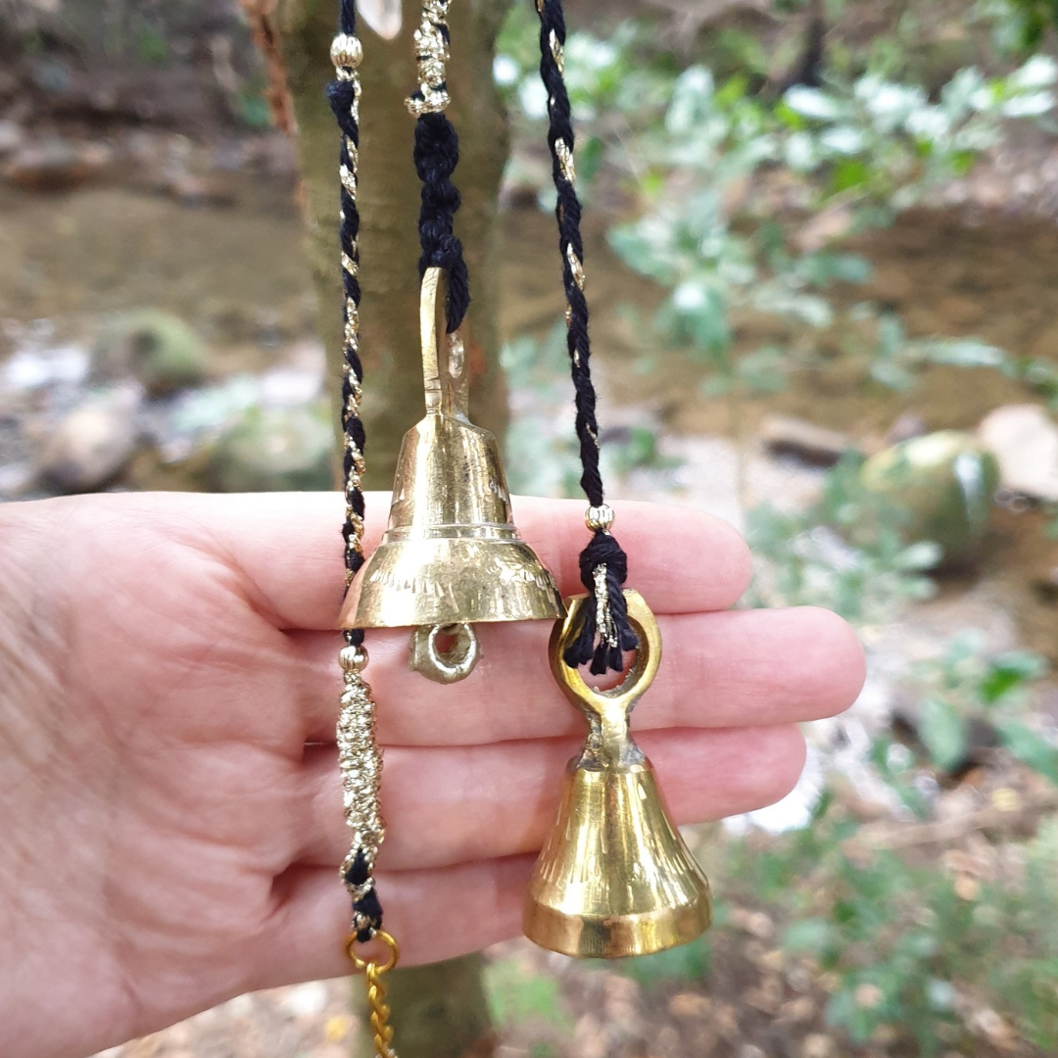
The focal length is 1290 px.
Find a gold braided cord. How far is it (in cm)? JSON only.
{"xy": [357, 656], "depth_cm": 19.7}
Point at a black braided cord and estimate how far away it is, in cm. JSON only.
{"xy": [441, 202], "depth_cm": 18.4}
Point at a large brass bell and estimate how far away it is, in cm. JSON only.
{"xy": [448, 525], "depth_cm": 18.8}
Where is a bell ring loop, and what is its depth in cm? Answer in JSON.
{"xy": [447, 658], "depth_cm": 19.8}
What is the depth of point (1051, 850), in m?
0.277
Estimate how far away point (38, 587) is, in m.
0.202
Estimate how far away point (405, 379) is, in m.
0.219
